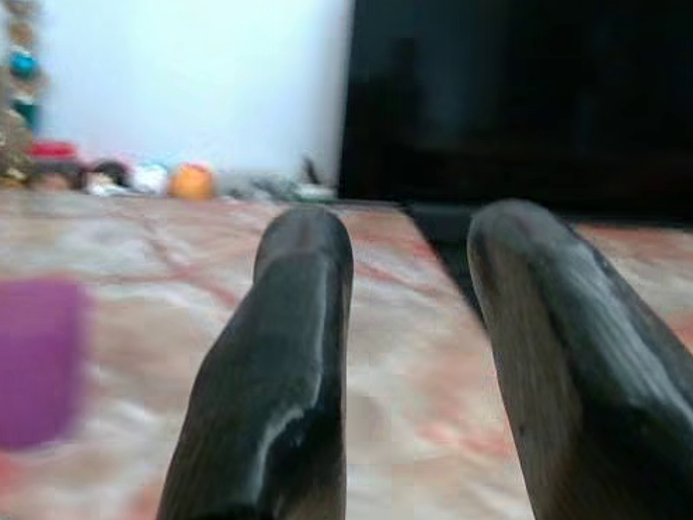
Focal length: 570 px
The surface at [147, 283] nearer to the lens than the surface at [368, 470]? No
Assess if the surface at [70, 387] is at a larger distance from the camera than the surface at [112, 512]. Yes
Order the surface at [236, 226] and the surface at [411, 478] by distance to the camera: which is closest? The surface at [411, 478]
